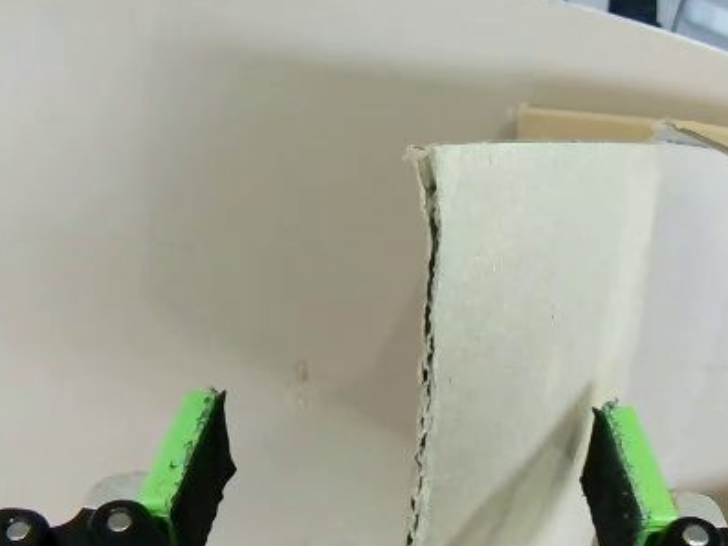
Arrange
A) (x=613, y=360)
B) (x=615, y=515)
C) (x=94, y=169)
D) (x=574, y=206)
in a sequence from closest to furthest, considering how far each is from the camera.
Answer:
(x=615, y=515) < (x=574, y=206) < (x=613, y=360) < (x=94, y=169)

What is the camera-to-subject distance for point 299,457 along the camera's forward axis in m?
0.292

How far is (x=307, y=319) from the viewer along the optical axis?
0.907 feet

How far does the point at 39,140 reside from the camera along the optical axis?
235 millimetres

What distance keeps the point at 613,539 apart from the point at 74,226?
22.1cm

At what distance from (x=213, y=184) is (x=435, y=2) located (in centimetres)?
11.5

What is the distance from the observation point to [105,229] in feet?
0.820

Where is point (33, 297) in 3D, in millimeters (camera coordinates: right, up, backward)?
(-135, -11, -250)

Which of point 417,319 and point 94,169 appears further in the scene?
point 417,319

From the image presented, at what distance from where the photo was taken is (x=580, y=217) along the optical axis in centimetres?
14.1

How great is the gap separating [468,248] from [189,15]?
0.174 m

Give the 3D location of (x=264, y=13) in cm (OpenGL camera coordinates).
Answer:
(-3.8, 10.0, -24.2)

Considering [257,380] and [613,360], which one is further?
[257,380]

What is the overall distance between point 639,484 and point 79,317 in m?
0.222

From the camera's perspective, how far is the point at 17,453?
26.4cm

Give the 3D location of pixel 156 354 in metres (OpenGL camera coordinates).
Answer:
(-0.086, -0.034, -0.267)

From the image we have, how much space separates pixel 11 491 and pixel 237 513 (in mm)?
108

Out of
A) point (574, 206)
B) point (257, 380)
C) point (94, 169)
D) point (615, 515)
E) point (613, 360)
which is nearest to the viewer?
point (615, 515)

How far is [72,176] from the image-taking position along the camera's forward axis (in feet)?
0.793

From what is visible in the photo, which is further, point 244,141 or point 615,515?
point 244,141

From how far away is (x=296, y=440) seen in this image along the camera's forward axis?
289mm

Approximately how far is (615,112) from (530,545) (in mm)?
201

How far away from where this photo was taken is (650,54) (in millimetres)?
278
